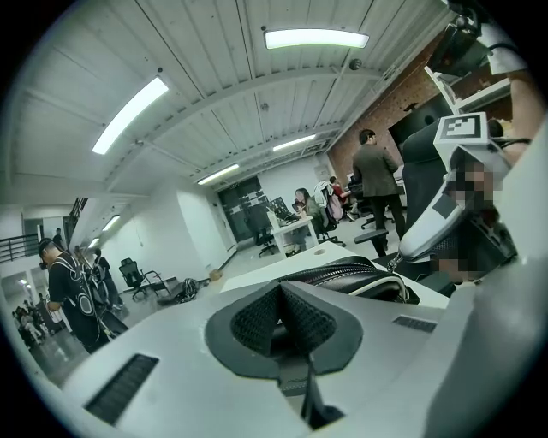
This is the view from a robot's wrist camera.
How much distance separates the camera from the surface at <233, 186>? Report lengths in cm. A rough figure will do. About 465 centimetres.
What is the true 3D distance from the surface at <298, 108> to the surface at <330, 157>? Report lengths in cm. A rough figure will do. About 283 centimetres.
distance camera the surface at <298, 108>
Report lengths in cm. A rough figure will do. About 222 centimetres.
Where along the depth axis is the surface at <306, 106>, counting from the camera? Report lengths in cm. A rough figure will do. About 222 centimetres.
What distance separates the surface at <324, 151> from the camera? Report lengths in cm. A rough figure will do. About 453 centimetres.
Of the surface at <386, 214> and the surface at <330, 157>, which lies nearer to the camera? The surface at <386, 214>.
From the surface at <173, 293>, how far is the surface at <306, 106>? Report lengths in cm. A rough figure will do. About 487 centimetres.
